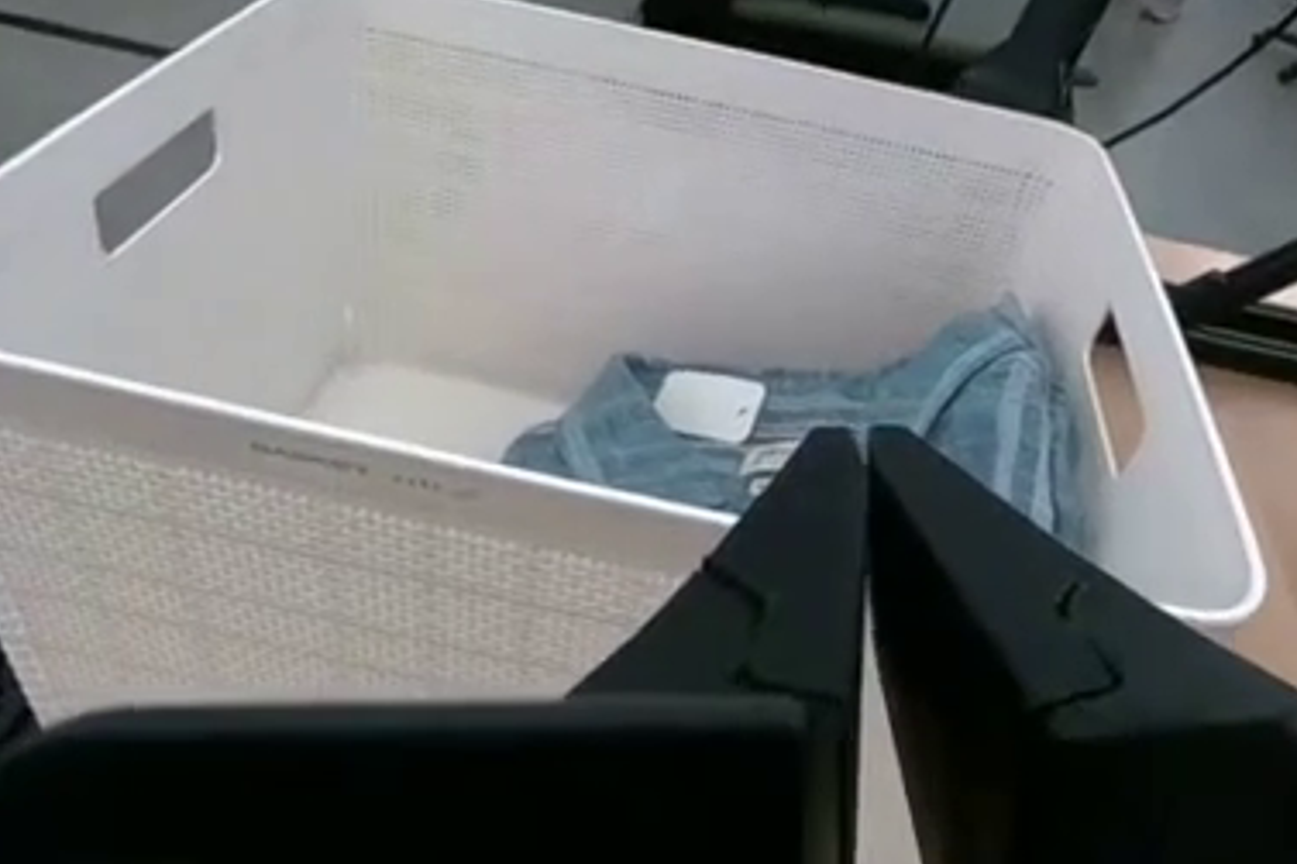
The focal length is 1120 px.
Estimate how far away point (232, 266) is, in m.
0.463
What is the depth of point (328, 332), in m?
0.570
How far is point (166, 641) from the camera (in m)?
0.324
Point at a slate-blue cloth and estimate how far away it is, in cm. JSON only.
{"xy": [971, 394], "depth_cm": 44.7}
